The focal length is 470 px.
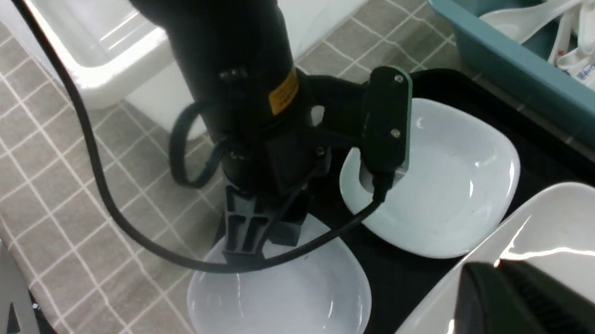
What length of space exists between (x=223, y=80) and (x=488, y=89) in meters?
0.27

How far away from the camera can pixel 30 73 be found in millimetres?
538

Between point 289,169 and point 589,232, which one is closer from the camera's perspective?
point 289,169

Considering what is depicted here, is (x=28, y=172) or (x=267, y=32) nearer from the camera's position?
(x=267, y=32)

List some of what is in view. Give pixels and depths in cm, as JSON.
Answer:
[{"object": "black tray", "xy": [398, 284], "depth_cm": 36.0}]

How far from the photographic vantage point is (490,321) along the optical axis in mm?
82

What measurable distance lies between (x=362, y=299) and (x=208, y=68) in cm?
20.8

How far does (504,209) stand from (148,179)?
12.26 inches

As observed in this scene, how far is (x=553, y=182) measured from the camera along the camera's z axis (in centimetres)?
37.1

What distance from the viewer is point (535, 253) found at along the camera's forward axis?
0.35 m

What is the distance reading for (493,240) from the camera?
0.35 m

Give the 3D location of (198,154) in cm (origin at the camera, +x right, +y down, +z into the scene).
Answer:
(-9.4, -1.2, 45.4)

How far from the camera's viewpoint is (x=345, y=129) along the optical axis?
0.29 m

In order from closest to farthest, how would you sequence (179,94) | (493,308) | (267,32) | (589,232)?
(493,308), (267,32), (589,232), (179,94)

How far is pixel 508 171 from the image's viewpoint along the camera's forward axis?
0.35 meters

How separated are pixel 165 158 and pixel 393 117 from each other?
25.4 cm

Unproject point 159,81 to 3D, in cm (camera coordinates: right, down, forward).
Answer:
(-10.6, -6.7, 37.5)

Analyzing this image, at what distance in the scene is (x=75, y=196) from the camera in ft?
1.51
